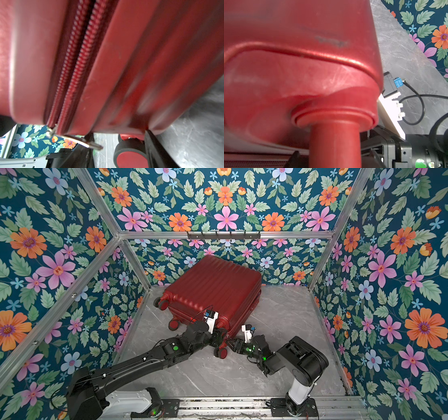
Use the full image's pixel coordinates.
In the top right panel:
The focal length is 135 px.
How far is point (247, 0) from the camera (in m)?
0.06
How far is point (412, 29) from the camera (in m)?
0.62
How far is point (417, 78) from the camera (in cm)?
47.9
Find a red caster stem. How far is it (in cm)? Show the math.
Position in the image: (334, 147)
Endpoints: (309, 160), (361, 160)
Apparent size = 361 − 309 = 52 px
Actual size ≈ 2.4 cm
Distance = focal length × actual size / apparent size = 135 × 2.4 / 52 = 6.2 cm
